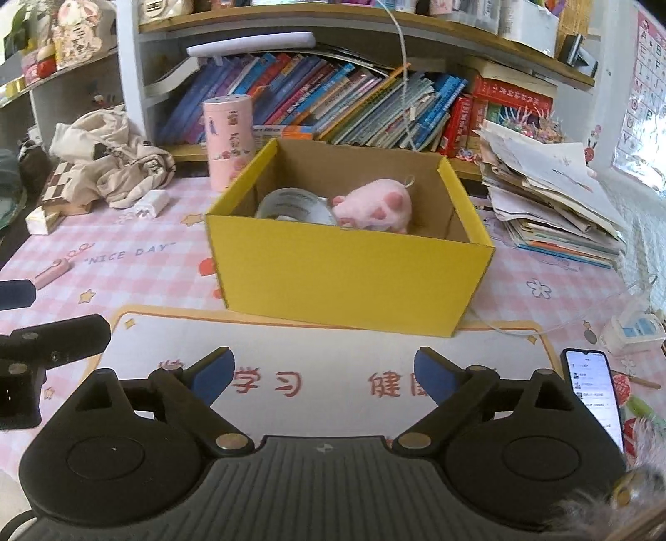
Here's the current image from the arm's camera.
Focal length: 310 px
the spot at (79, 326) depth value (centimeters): 11
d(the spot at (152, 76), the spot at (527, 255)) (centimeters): 80
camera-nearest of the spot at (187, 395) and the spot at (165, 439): spot at (165, 439)
